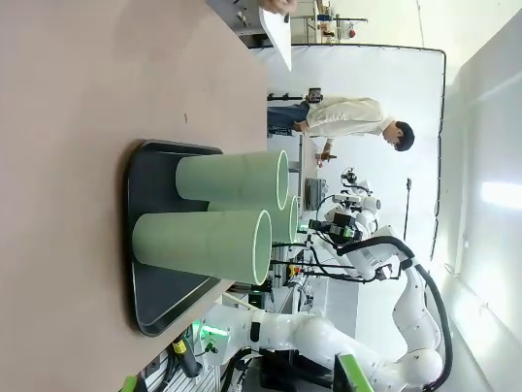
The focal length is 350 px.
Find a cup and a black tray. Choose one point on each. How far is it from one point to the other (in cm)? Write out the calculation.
Cup: pixel (219, 245), depth ~ 35.9 cm
Black tray: pixel (161, 293), depth ~ 49.2 cm
Offset in the image plane ~ 11.8 cm
Depth offset = 49.2 - 35.9 = 13.3 cm
Distance = sqrt(offset in the image plane**2 + depth offset**2) = sqrt(11.8**2 + 13.3**2) = 17.8 cm
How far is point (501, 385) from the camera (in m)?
2.542
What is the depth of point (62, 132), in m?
0.273
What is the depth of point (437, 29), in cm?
339.9
